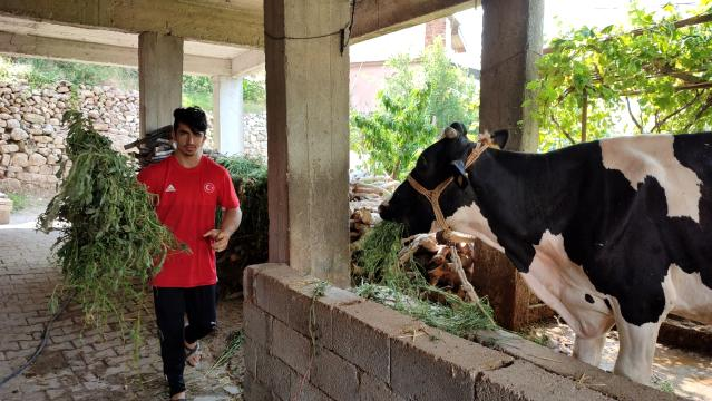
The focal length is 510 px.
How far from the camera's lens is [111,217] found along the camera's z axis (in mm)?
2736

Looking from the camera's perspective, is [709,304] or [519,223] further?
[519,223]

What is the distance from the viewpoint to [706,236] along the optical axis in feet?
8.73

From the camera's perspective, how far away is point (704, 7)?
4.45m

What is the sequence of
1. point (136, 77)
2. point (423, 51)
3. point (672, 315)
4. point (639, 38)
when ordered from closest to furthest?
point (639, 38) → point (672, 315) → point (423, 51) → point (136, 77)

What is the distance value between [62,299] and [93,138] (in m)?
4.35

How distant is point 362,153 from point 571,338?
10.3 metres

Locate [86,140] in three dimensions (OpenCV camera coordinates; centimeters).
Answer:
(-152, -34, 289)

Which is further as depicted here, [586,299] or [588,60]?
[588,60]

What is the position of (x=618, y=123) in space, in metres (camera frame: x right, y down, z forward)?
(2.77, -0.82, 5.40)

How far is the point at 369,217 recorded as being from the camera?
6082 millimetres

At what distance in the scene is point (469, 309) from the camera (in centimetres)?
309

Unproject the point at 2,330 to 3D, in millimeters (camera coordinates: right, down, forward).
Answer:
(-3623, 1332, 5258)

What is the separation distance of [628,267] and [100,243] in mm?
2814

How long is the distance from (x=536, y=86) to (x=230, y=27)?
5117 mm

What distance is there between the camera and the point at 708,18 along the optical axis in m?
4.11

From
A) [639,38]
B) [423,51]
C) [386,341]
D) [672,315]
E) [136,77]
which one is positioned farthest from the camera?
[136,77]

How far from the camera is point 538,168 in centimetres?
326

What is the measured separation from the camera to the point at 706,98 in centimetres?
434

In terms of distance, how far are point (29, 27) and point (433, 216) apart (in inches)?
334

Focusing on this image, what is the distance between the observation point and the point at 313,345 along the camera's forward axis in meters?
3.04

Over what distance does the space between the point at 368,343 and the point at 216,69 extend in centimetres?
983

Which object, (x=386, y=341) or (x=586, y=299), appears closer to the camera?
(x=386, y=341)
